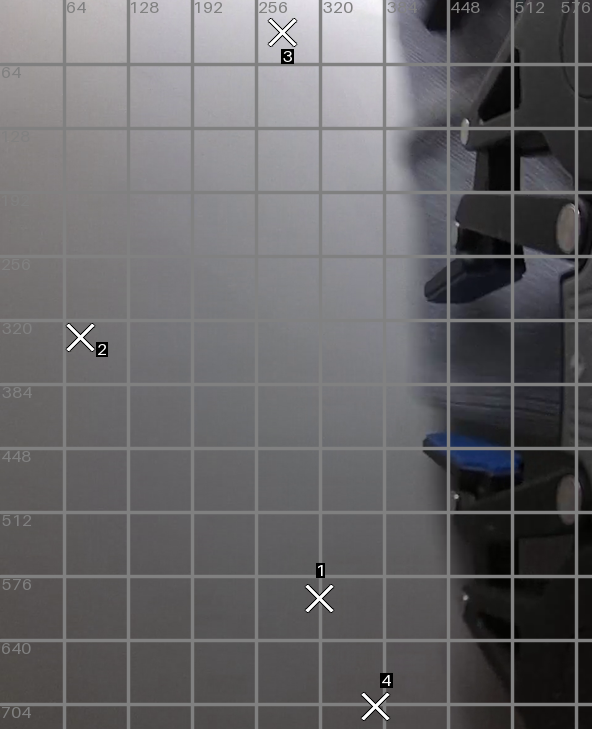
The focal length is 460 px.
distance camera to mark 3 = 23cm
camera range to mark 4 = 20cm
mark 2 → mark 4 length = 24cm
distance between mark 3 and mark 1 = 32cm
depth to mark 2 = 18cm
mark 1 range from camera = 20cm
